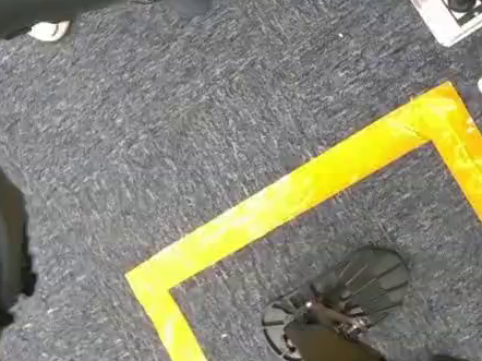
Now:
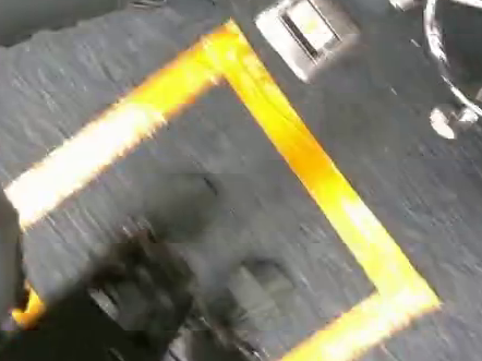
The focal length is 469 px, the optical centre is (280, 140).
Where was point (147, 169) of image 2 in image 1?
[333, 235]
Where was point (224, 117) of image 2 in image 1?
[427, 188]
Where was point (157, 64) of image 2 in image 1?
[356, 123]
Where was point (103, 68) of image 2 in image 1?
[296, 121]
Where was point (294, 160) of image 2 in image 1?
out of view
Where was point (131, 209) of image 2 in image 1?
[310, 276]
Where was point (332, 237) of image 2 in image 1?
out of view
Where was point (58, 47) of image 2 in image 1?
[253, 96]
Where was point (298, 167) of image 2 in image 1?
out of view
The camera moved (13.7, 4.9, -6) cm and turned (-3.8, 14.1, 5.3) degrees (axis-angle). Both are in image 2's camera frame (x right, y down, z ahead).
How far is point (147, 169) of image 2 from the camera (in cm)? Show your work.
In image 1: (333, 235)
Lens distortion: small
Without the rotation = (333, 235) rotated by (3.8, -14.1, -5.3) degrees = (224, 203)
Shift in x = 224 - 147 = 77 px
Pixels from centre = 224 - 280 = -56 px
Depth = (focal length * move right - pixels from centre * move ahead) / shift = (469 * 13.7 - (-56) * (-6)) / 77 = (6425.3 - 336) / 77 = 6089.3 / 77 = 79.1 cm
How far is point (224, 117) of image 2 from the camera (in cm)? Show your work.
In image 1: (427, 188)
Lens distortion: small
Without the rotation = (427, 188) rotated by (3.8, -14.1, -5.3) degrees = (309, 147)
Shift in x = 309 - 224 = 85 px
Pixels from centre = 309 - 280 = 29 px
Depth = (focal length * move right - pixels from centre * move ahead) / shift = (469 * 13.7 - 29 * (-6)) / 85 = (6425.3 - (-174)) / 85 = 6599.3 / 85 = 77.6 cm
